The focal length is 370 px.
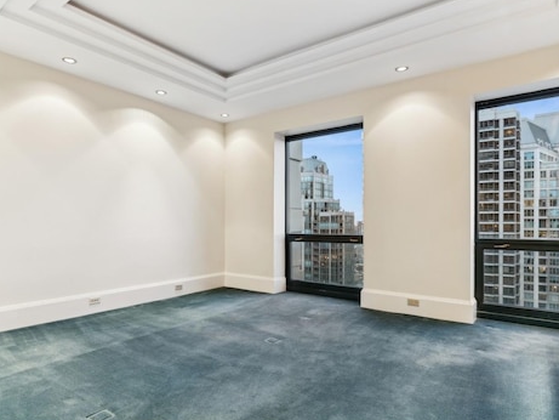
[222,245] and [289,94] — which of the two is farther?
[222,245]

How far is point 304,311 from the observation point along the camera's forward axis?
4.22m

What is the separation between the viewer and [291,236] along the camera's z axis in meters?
5.48

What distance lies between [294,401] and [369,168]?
3.01m

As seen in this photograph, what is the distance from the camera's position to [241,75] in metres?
4.39

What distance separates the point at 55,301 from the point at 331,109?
3894mm

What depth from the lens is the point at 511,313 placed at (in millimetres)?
3767

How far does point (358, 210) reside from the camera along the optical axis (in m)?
4.86

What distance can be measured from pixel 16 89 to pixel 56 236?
1.47m

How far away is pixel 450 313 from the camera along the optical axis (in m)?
3.82

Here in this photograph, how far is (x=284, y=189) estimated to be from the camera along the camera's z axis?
554cm

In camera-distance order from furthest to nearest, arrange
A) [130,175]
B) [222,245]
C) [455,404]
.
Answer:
1. [222,245]
2. [130,175]
3. [455,404]

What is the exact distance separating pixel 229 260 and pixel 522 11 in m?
4.47

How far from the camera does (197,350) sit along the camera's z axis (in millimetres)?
2920

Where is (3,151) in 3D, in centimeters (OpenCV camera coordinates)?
(-260, -55, 344)

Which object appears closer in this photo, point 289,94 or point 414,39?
point 414,39

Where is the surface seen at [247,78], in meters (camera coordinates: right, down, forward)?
(-0.38, -1.54, 4.42)

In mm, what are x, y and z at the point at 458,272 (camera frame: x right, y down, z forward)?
(1838, 647, 3828)

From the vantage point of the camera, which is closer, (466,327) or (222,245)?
(466,327)

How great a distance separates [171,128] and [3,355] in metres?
3.26

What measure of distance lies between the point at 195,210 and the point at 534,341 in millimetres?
4147

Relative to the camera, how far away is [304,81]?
4.32m

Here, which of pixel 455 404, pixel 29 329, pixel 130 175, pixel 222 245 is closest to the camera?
pixel 455 404
